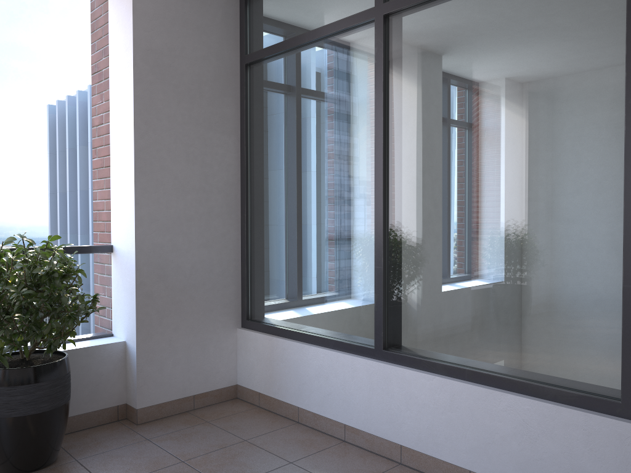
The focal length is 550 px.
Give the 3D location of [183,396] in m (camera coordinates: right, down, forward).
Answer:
(-0.87, 1.05, 3.59)

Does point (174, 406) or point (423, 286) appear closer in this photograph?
point (423, 286)

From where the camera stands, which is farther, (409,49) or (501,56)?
(409,49)

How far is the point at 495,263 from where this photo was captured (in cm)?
248

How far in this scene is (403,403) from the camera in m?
2.80

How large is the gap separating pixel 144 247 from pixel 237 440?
128 cm

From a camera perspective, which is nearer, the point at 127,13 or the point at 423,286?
the point at 423,286

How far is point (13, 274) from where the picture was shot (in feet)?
8.54

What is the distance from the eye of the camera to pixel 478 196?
2.54 meters

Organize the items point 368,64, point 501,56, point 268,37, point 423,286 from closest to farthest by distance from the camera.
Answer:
point 501,56 < point 423,286 < point 368,64 < point 268,37

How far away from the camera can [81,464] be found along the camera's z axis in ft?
9.29

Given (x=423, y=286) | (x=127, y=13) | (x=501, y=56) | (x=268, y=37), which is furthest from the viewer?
(x=268, y=37)

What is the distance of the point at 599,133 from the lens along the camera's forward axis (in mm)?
2151

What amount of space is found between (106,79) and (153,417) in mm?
2211

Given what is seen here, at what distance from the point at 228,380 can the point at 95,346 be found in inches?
37.4

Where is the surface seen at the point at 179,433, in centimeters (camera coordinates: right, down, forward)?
(-80, 117, 323)

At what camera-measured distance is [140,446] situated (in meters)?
3.05

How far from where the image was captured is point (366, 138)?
303 cm

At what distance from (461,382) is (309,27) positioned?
7.34ft

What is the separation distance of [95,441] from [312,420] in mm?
1252

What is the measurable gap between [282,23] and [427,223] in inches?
67.6

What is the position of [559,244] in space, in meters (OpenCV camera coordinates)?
(1.02, 0.03, 2.27)

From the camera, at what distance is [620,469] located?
6.76ft
